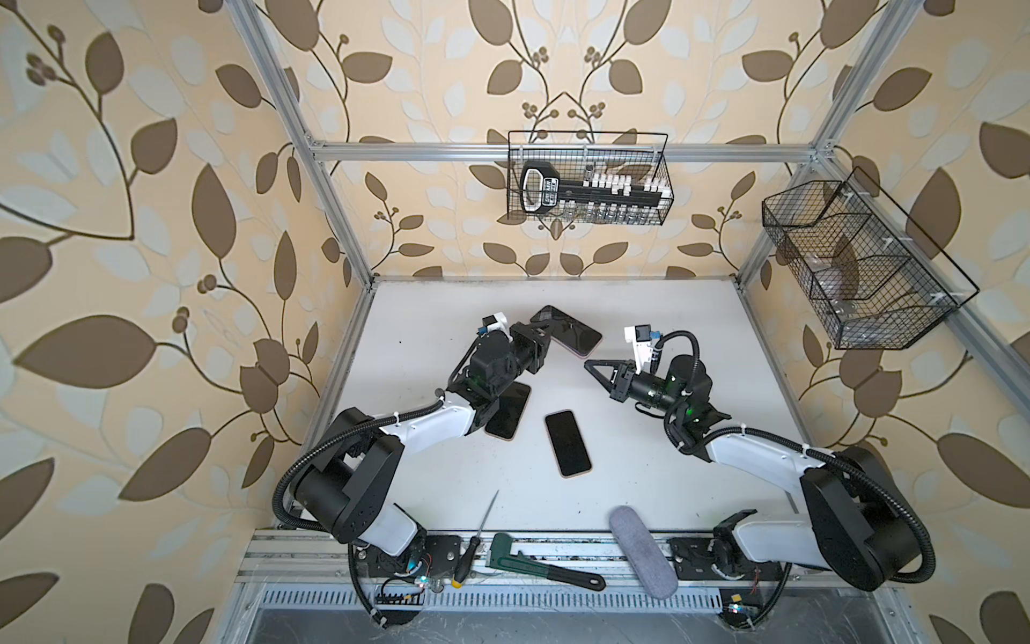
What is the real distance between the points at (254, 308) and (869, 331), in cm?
111.4
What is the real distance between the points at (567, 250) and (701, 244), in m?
0.395
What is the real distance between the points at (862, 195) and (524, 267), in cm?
82.5
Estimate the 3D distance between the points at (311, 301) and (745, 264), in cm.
122.1
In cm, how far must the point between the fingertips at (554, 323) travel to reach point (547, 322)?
1.8
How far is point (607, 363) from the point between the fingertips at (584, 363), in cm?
5.2
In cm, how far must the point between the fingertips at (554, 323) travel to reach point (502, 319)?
10.9
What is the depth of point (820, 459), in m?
0.477
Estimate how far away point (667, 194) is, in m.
0.840
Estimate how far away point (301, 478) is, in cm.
46.1
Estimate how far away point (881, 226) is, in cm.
73.5
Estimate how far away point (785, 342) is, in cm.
107.1
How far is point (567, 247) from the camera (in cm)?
117.7
